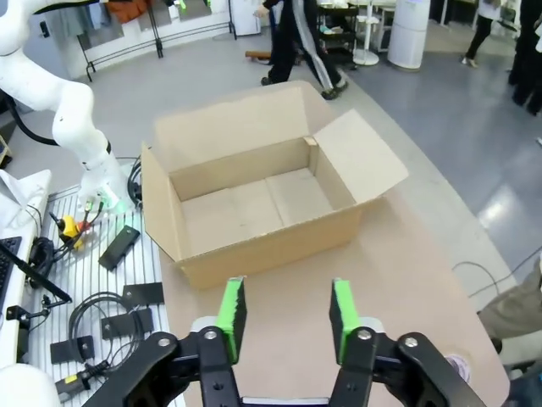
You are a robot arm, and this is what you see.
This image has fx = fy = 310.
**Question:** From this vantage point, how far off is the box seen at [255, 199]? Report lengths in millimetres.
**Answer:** 740

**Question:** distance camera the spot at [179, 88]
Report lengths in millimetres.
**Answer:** 2788

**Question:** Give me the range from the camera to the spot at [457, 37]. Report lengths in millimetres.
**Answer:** 3781

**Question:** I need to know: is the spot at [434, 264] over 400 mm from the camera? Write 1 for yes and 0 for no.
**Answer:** 1

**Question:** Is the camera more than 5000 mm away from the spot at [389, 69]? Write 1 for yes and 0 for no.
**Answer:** 0

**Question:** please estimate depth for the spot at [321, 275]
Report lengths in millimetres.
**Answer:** 609

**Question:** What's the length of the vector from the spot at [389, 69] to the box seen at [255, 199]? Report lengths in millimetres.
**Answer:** 2962

